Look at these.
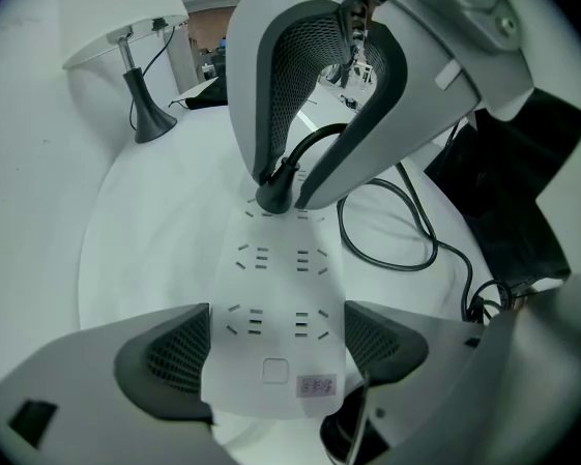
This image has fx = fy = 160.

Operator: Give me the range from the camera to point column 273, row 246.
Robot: 0.114 m
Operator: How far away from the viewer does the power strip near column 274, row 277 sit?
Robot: 0.104 m
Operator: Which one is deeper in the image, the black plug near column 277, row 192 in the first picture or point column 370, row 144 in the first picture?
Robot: the black plug near column 277, row 192 in the first picture
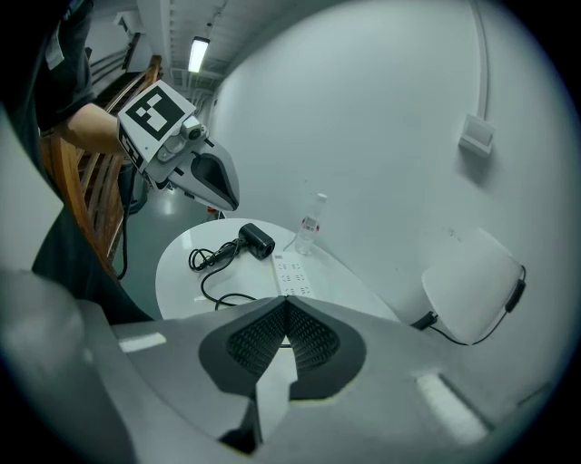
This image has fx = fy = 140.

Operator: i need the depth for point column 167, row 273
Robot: 0.286 m
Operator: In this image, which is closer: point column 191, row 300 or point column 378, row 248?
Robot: point column 191, row 300
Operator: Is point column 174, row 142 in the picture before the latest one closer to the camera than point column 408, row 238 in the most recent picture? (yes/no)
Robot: yes
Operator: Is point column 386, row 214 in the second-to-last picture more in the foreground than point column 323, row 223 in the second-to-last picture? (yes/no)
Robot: no
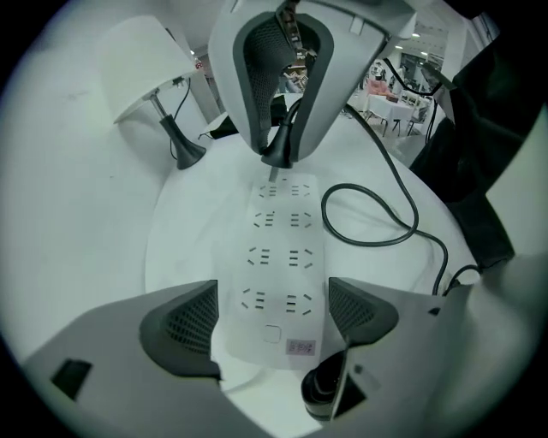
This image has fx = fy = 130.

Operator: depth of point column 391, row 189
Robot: 0.170 m
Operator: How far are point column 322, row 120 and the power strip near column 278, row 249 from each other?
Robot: 0.116 m
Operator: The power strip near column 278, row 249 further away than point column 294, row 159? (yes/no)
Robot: yes
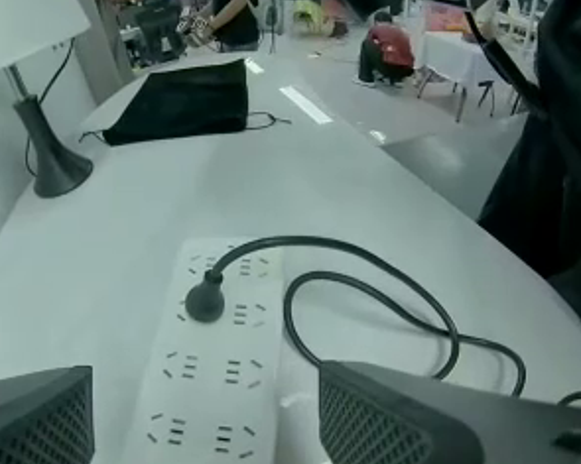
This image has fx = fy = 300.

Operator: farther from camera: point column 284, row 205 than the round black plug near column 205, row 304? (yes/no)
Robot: yes
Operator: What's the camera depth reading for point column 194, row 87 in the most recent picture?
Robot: 0.556 m
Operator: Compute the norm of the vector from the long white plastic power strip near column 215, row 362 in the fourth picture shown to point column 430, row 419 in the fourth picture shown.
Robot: 0.162 m
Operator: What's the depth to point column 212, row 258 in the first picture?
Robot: 0.130 m
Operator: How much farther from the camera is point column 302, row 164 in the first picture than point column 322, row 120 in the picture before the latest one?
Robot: 0.093 m
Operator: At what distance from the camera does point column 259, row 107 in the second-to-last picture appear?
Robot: 0.070 m
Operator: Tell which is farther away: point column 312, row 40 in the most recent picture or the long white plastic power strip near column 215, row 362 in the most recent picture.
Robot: point column 312, row 40 in the most recent picture
